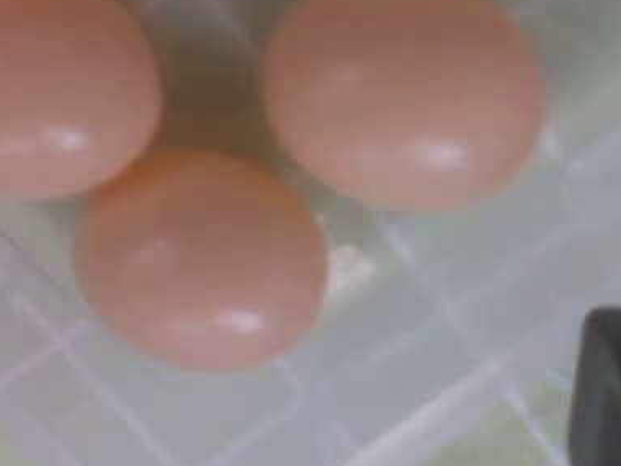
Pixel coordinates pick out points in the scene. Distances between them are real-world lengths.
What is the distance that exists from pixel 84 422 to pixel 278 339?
73mm

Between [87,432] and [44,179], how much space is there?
86 millimetres

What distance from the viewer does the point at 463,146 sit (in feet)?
0.61

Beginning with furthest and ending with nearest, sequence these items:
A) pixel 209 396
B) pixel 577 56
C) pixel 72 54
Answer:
pixel 209 396 → pixel 577 56 → pixel 72 54

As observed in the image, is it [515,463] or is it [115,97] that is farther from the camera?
[515,463]

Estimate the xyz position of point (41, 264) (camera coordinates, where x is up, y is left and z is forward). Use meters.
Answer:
(-0.007, 0.063, 0.232)

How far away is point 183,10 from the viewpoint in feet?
0.68

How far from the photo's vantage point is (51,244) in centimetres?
22.9

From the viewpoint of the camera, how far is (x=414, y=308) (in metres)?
0.24

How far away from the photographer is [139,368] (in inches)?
9.49

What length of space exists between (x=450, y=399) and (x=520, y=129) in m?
0.08

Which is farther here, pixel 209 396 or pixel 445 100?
pixel 209 396

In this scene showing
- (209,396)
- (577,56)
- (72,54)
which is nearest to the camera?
(72,54)

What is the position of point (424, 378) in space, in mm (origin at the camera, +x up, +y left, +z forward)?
(-36, -28, 247)

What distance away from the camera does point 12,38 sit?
178mm

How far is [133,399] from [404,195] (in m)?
0.10

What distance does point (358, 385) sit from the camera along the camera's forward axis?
24.7 centimetres

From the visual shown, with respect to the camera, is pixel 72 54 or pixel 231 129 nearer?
pixel 72 54

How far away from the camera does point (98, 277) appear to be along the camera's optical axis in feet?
0.65

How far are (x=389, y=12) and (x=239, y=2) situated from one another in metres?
0.04

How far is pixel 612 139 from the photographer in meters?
0.23

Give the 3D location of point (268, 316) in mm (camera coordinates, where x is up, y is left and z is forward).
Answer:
(-17, 8, 197)
